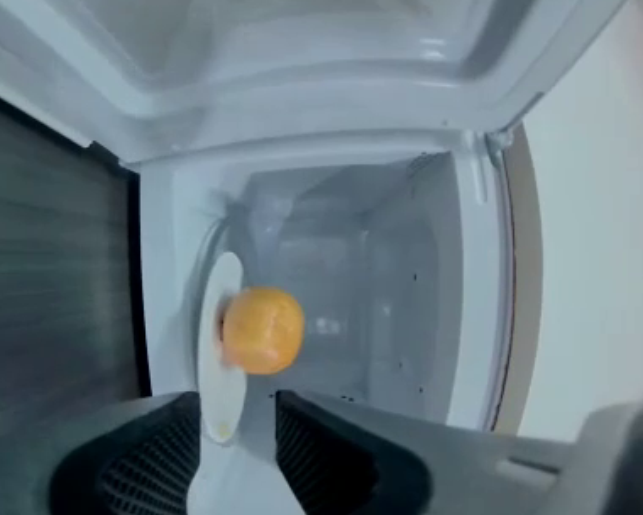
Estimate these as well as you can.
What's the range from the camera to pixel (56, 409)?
around 0.076 m

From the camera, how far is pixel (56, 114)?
around 0.071 m

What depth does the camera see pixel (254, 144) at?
around 0.141 m

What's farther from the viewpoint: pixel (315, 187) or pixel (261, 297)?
pixel (315, 187)

